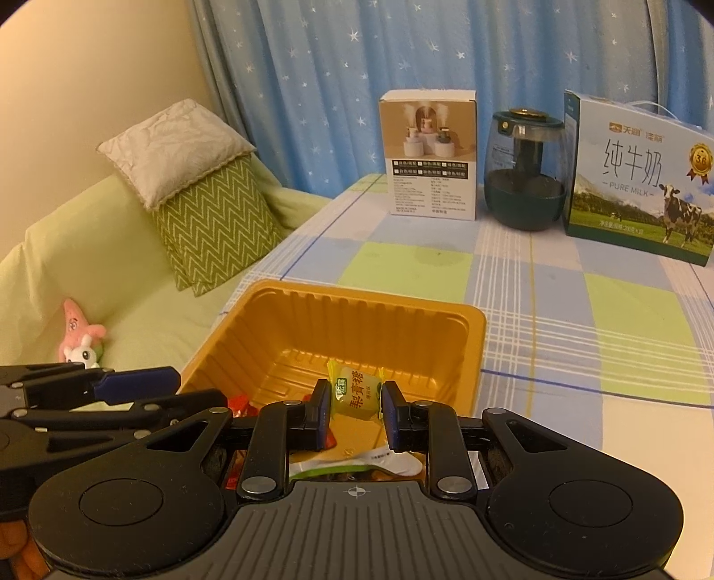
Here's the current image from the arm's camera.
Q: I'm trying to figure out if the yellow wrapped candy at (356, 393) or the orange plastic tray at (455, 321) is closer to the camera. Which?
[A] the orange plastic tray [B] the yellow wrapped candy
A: [B] the yellow wrapped candy
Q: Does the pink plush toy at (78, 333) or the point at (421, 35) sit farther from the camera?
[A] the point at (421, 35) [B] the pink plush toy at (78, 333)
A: [B] the pink plush toy at (78, 333)
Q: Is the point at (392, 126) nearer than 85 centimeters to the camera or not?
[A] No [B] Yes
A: [B] Yes
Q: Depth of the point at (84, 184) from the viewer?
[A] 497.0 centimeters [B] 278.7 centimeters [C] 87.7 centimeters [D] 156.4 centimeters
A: [C] 87.7 centimeters
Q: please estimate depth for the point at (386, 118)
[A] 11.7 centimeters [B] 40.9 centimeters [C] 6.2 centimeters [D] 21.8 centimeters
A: [B] 40.9 centimeters
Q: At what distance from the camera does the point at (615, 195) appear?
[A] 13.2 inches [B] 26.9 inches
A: [A] 13.2 inches
